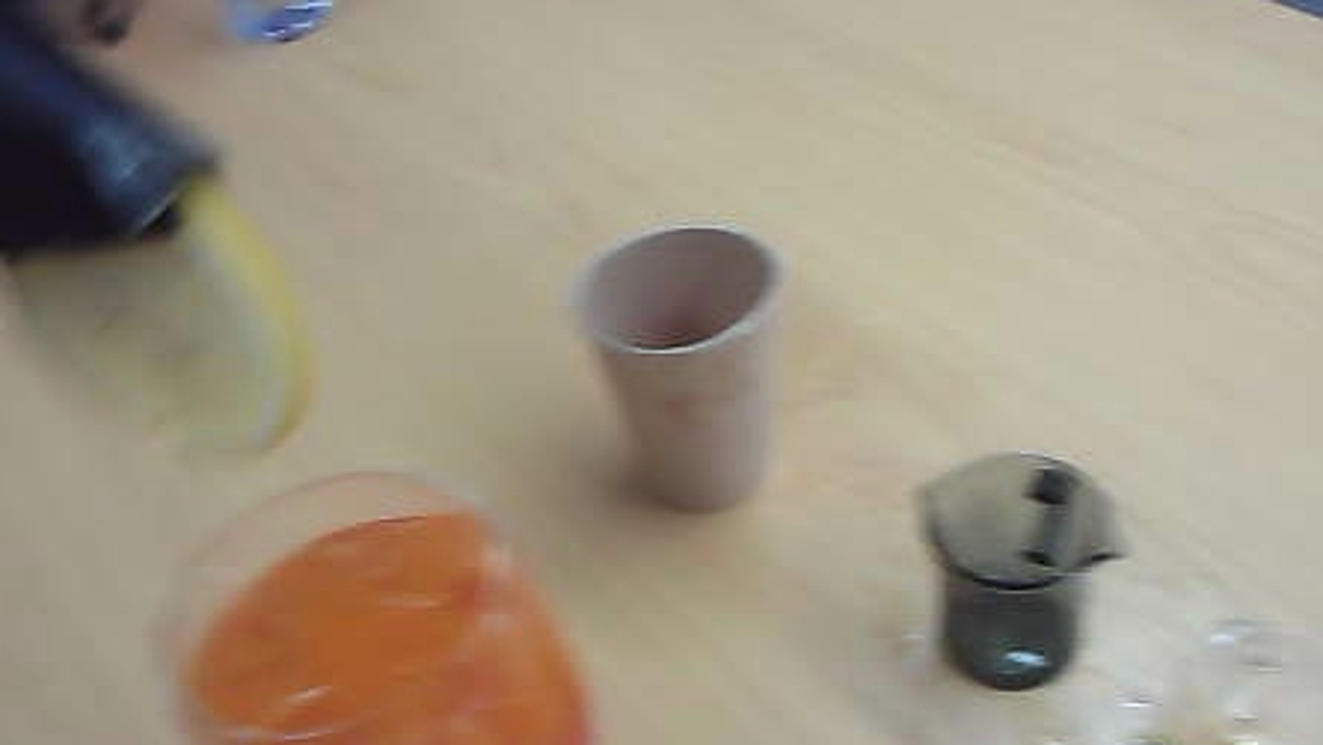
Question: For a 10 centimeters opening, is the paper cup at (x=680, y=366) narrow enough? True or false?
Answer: true

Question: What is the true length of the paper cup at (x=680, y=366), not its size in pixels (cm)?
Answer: About 10.7 centimeters, I think.

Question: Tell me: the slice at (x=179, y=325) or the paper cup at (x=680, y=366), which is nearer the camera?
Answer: The slice is closer to the camera.

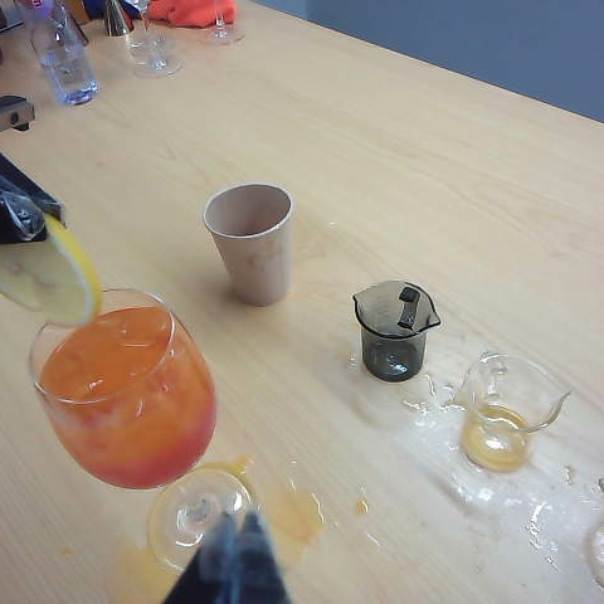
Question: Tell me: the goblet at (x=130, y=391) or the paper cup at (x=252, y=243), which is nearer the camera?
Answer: The goblet is closer to the camera.

